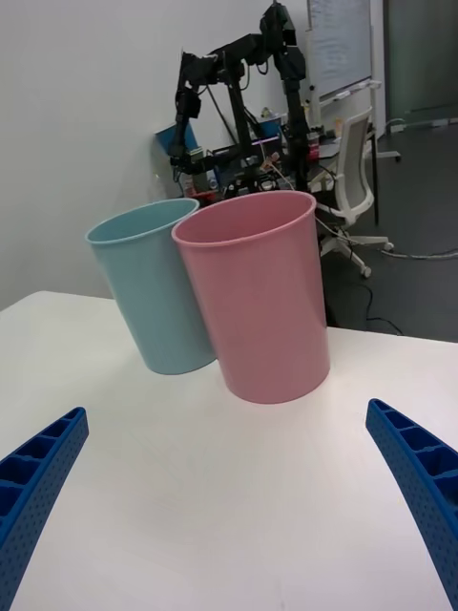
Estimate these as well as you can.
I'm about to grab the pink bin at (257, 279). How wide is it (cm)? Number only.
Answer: 13.9
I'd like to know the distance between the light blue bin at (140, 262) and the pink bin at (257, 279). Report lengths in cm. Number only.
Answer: 16.8
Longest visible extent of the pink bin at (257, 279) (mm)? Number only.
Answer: 263
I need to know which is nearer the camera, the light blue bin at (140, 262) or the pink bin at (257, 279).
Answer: pink bin
